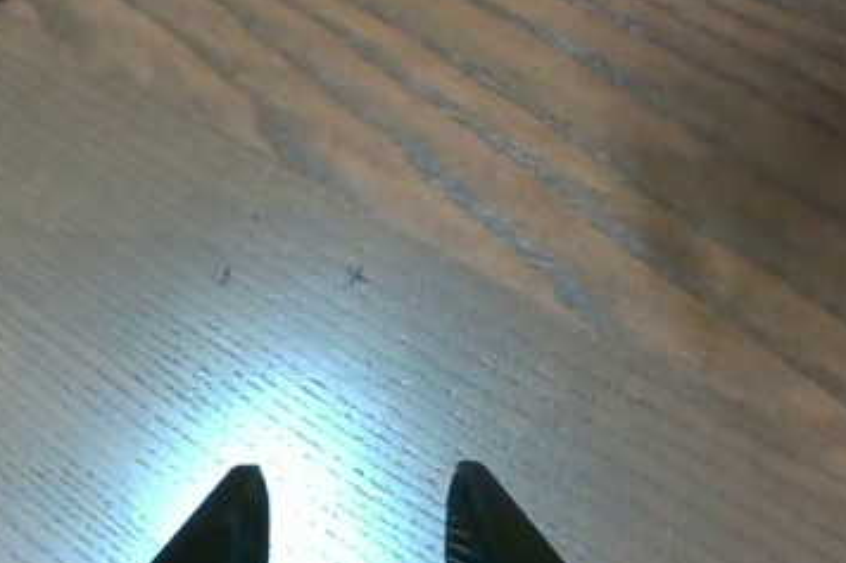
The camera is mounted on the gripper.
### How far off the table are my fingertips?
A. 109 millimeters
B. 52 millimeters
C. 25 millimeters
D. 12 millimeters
A

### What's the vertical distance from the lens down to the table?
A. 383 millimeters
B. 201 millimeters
B

